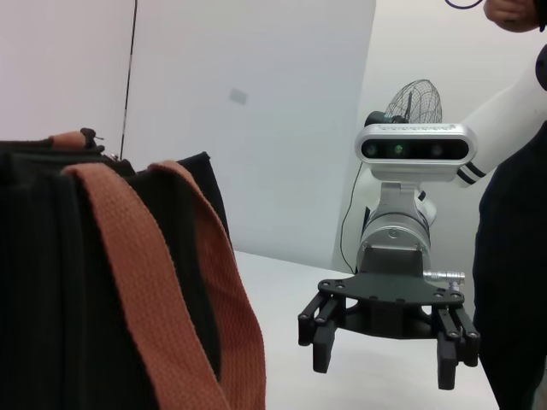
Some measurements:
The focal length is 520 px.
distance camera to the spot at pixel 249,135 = 86.9 cm
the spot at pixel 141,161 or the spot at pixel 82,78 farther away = the spot at pixel 141,161
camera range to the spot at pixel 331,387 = 46.9 cm
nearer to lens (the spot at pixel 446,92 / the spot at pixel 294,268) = the spot at pixel 294,268
